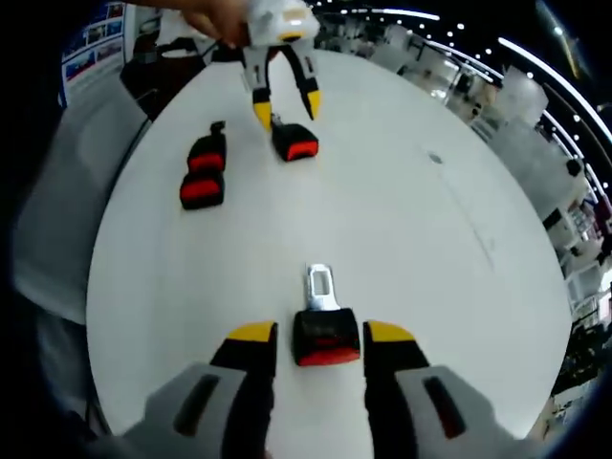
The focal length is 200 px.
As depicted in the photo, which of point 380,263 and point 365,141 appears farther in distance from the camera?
point 365,141

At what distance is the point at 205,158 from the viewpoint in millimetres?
209

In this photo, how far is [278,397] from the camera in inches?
4.82

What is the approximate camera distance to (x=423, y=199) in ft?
0.884

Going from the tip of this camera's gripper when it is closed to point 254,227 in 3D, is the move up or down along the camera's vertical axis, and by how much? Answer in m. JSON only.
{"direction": "up", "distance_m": 0.069}

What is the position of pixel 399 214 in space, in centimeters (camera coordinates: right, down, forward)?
(11.0, -2.5, 24.3)

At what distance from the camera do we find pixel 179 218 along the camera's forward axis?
0.192m

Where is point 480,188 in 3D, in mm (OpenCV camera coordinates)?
(386, -105, 341)

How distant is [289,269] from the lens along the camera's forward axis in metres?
0.185

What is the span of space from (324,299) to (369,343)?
86 millimetres

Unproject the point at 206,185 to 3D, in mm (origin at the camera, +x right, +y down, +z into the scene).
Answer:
(-113, -51, 185)

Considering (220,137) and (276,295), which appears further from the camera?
(220,137)

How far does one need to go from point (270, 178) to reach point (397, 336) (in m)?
0.220

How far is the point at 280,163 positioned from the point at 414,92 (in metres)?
0.954

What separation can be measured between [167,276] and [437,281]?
292 millimetres

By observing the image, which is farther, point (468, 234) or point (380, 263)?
point (468, 234)

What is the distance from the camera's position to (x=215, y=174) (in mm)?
197

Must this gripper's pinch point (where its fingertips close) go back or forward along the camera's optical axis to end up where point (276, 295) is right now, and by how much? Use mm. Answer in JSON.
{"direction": "forward", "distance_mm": 44}

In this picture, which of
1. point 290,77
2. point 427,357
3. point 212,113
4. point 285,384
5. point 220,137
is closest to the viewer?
point 285,384

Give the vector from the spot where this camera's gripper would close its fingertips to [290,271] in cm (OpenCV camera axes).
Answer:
(-2.6, -2.7, 5.8)

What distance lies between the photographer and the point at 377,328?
9.5 centimetres

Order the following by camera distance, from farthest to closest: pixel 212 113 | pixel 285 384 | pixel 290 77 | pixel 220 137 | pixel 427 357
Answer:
1. pixel 290 77
2. pixel 212 113
3. pixel 220 137
4. pixel 427 357
5. pixel 285 384

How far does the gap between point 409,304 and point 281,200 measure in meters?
0.180

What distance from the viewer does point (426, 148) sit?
1.209 feet

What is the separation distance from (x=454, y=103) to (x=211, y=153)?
603.3cm

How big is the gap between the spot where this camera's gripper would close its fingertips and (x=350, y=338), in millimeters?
25

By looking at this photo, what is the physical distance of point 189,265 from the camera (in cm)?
16.9
